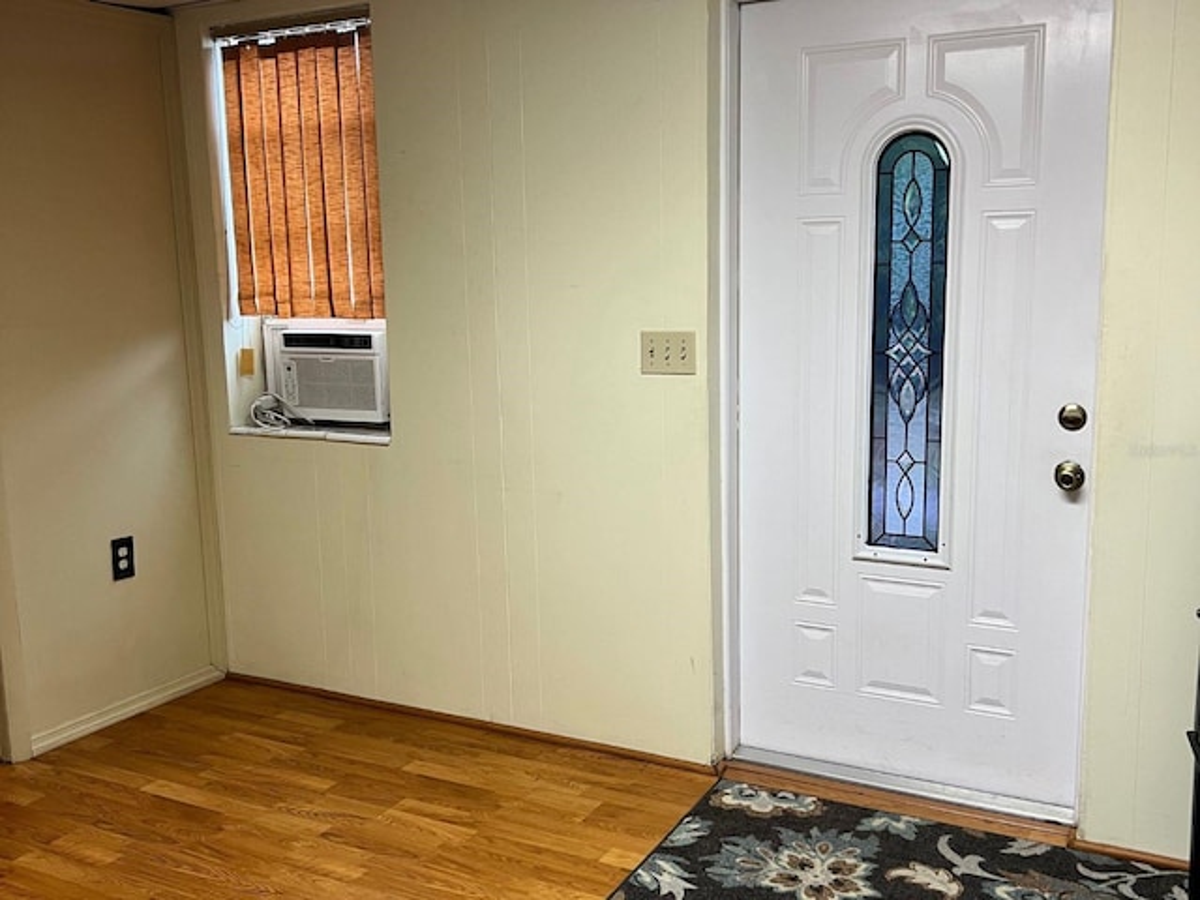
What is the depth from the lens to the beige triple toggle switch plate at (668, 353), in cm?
309.6
